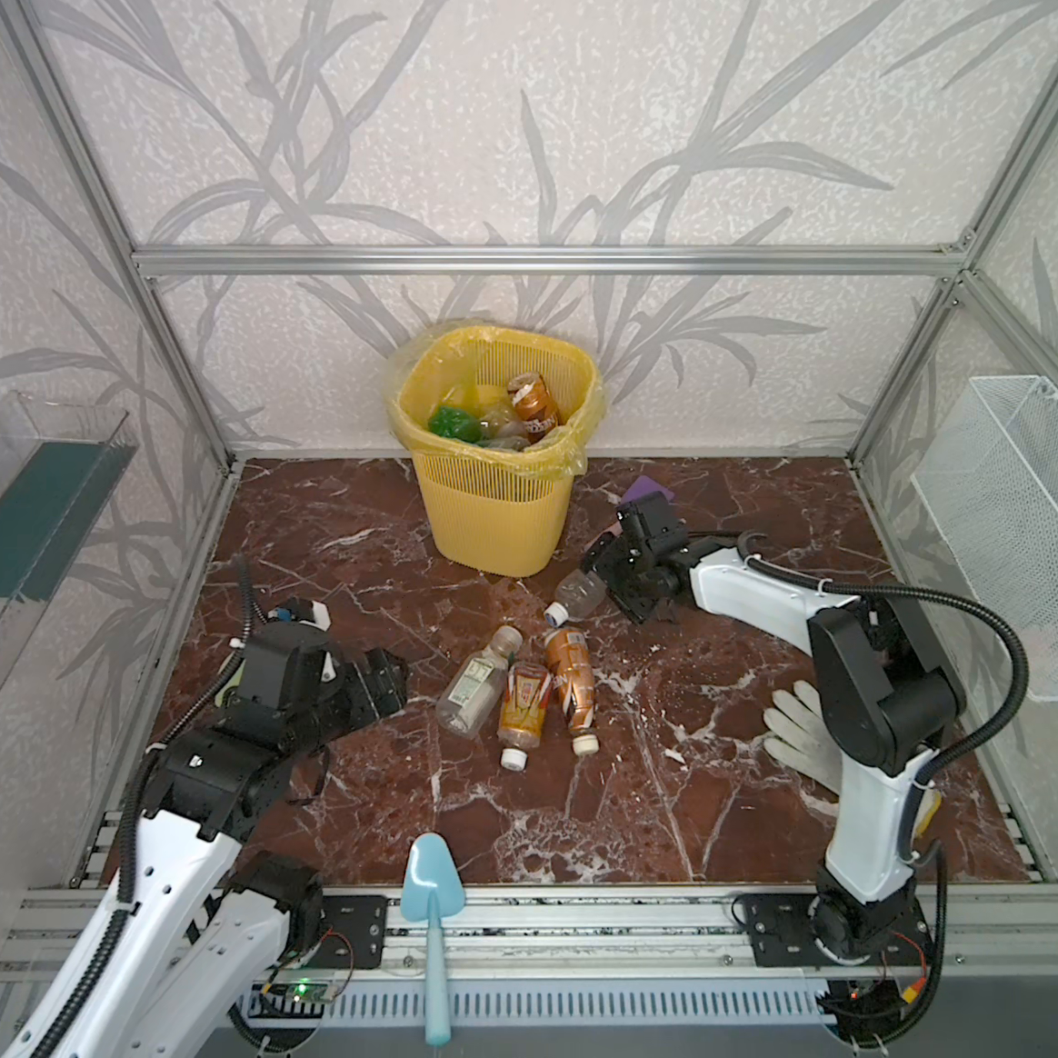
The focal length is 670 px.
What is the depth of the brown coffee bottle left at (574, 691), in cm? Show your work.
True size ≈ 16.9 cm
Opposite edges: (564, 626), (584, 756)
Size in the image = sqrt((584 - 564)^2 + (756 - 626)^2) = 132 px
Distance from the camera = focal length * true size / size in the image = 670 * 16.9 / 132 = 85.8 cm
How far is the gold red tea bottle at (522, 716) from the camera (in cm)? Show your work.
True size ≈ 14.5 cm
Opposite edges: (512, 773), (531, 659)
Size in the image = sqrt((531 - 512)^2 + (773 - 659)^2) = 116 px
Distance from the camera = focal length * true size / size in the image = 670 * 14.5 / 116 = 83.8 cm
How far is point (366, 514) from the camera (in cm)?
115.9
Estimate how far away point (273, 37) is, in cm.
78.0
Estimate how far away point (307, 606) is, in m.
0.695
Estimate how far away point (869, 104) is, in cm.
84.4
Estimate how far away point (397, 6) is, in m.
0.758
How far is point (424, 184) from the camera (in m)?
0.913
